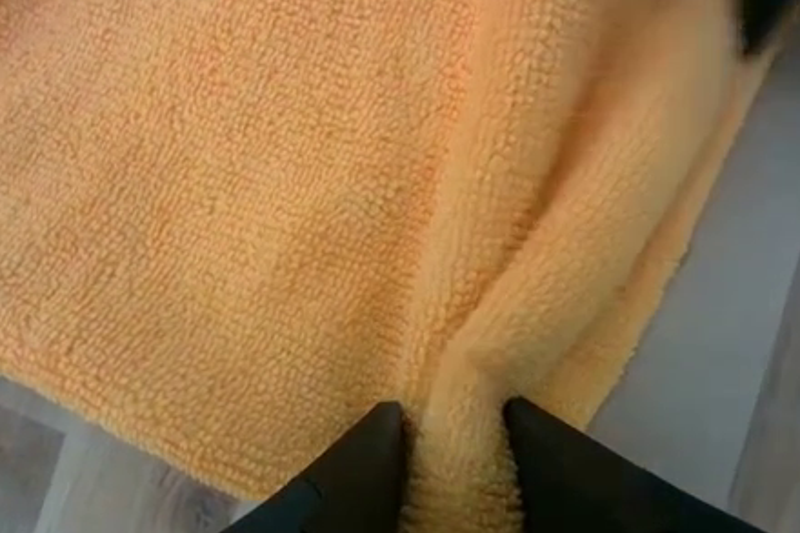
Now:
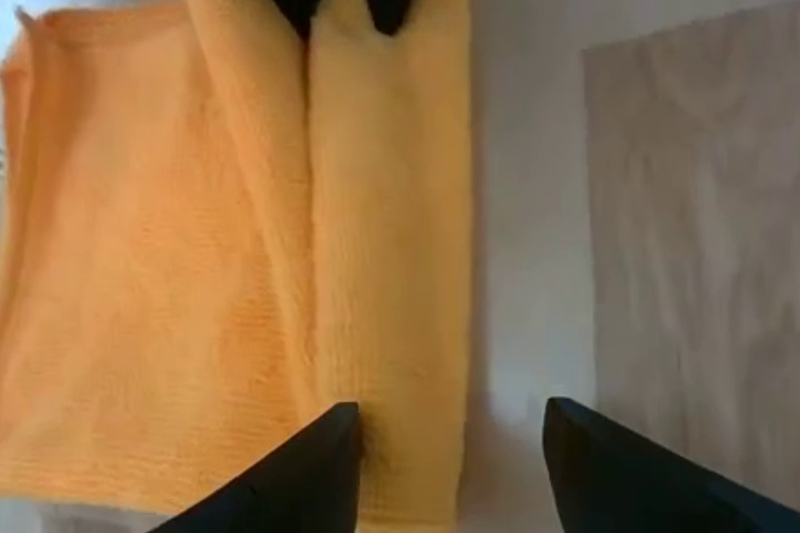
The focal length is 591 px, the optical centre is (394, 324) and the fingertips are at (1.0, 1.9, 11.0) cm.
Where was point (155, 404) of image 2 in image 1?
[176, 304]
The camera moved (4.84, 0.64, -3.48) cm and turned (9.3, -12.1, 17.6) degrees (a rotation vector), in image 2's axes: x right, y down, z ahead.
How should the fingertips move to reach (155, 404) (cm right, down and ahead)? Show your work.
Match in image 1: (176, 304)
Lens distortion: small
Corrected for the turn = (176, 304) rotated by (-9.3, 12.1, -17.6) degrees = (324, 444)
Parallax in x = 324 - 155 = 169 px
Pixels from centre = 324 - 394 = -70 px
Depth = (focal length * move right - pixels from centre * move ahead) / parallax = (591 * 4.84 - (-70) * (-3.48)) / 169 = (2860.44 - 243.6) / 169 = 2616.84 / 169 = 15.5 cm
Right of the camera = (x - centre x) * depth / focal length = (155 - 394) * 15.5 / 591 = -6.3 cm
Down from the camera = (y - centre y) * depth / focal length = (404 - 324) * 15.5 / 591 = 2.1 cm
From the fingertips = (right, down, depth) - fingertips = (-6.3, 2.1, 15.5) - (1.0, 1.9, 11.0) = (-7.3, 0.2, 4.5) cm
Is that point where the fingertips would close? no
